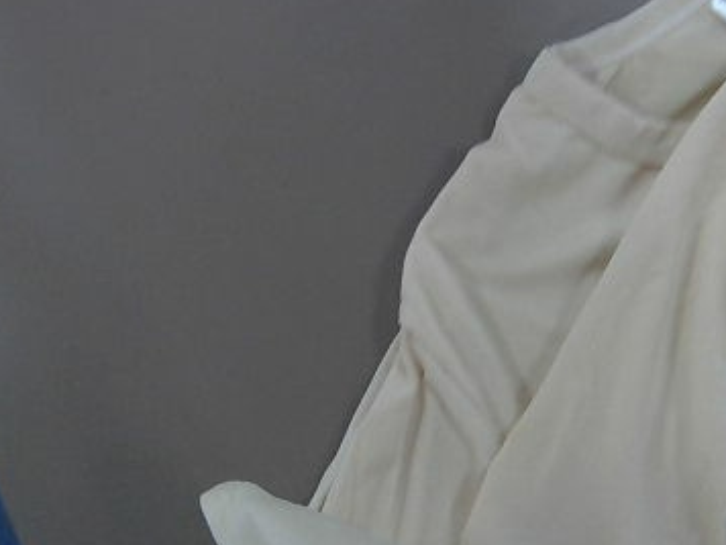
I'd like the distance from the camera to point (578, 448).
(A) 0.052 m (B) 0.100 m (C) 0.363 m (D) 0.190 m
C
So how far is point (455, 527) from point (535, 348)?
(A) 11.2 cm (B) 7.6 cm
B
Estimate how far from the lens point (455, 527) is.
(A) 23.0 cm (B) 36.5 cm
B
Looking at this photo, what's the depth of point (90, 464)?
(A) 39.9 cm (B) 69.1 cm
A
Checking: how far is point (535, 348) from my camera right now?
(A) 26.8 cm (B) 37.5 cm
B
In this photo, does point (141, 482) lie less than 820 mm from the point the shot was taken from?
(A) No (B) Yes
B
